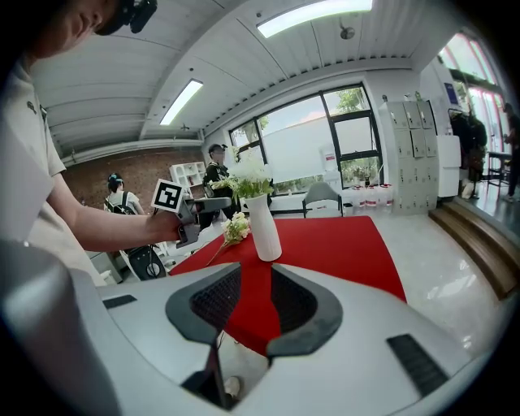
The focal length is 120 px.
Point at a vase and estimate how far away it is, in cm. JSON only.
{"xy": [264, 231], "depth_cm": 39.4}
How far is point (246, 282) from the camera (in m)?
0.344
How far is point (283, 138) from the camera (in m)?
2.719
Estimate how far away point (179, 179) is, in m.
2.868
